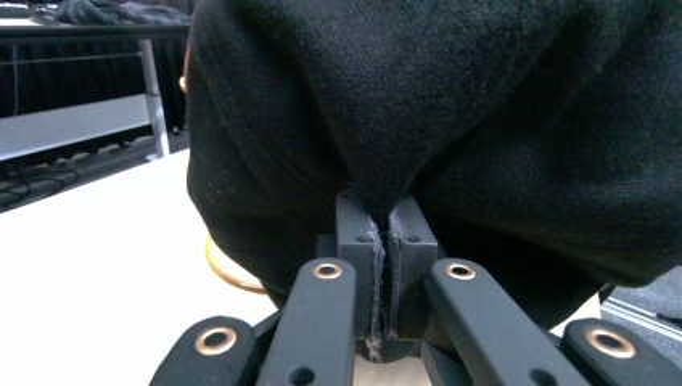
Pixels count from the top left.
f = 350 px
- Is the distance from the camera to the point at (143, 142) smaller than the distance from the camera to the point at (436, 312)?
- no
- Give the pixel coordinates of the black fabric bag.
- (483, 121)
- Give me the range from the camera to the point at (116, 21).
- 40.7 inches
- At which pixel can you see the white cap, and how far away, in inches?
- white cap not found
